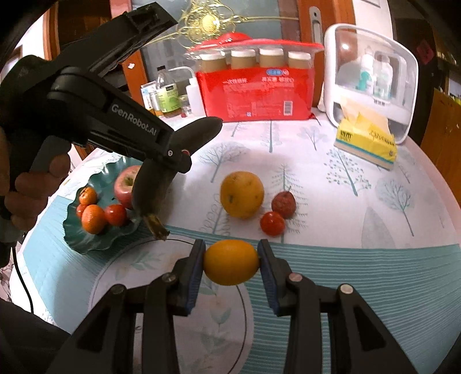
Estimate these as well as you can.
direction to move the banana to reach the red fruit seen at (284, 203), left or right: right
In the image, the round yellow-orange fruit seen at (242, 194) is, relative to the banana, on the right.
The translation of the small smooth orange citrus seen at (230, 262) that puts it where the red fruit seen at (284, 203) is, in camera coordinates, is 60mm to the right, 31mm up and 96mm forward.
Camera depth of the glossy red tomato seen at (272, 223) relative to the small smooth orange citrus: farther.
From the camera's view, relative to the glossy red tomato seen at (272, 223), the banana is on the left.
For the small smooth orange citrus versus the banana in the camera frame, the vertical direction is down.
